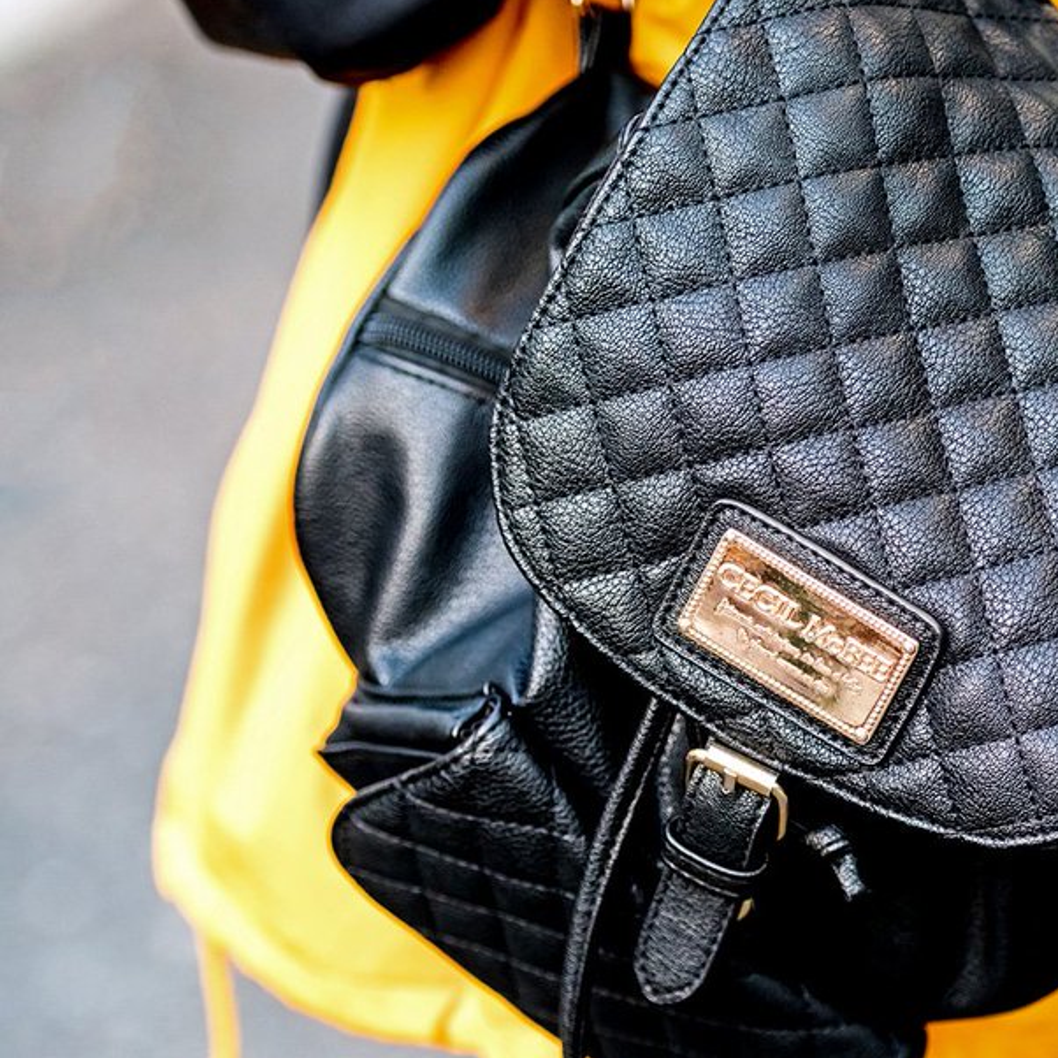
farther item, the spot at pixel (758, 779) vs the spot at pixel (231, 869) - the spot at pixel (231, 869)
distance camera to the gold metal logo plate located at (795, 635) - 0.843 metres
the spot at pixel (800, 20) depth from viewpoint - 0.846 metres
depth to the spot at pixel (442, 340) - 0.920 metres
